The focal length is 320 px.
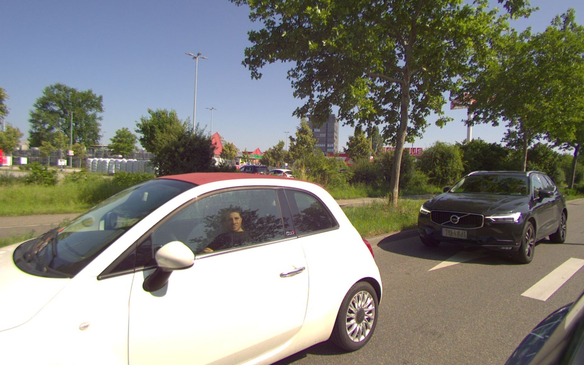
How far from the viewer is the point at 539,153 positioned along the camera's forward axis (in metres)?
50.0

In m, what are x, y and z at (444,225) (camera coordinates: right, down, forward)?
(2.85, 0.78, 6.12)

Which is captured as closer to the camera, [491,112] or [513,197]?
[513,197]

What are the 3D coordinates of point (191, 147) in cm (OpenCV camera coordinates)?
(-454, -153, 1421)

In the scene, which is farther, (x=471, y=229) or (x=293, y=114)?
(x=293, y=114)

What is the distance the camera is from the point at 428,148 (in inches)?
1156

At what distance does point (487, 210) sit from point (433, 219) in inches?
36.7

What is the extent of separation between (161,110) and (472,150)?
32.9m

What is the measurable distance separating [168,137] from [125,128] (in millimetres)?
48858

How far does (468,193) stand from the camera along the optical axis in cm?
683

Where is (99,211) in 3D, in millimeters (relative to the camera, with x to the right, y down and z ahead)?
(-1647, 240, 2697)

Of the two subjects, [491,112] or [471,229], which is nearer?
[471,229]

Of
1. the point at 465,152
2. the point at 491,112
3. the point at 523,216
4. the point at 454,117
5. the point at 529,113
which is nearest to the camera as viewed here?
the point at 523,216

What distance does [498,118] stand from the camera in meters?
22.9

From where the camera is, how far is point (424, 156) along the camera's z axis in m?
28.9

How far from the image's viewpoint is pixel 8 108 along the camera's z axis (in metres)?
15.9

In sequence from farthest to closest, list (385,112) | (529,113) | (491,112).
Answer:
1. (491,112)
2. (529,113)
3. (385,112)

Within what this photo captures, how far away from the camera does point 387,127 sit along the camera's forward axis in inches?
548

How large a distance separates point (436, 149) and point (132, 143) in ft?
167

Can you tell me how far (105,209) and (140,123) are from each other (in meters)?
33.9

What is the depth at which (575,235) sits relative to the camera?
8.58 meters

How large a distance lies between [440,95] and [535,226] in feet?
23.7

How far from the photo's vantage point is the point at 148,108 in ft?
109
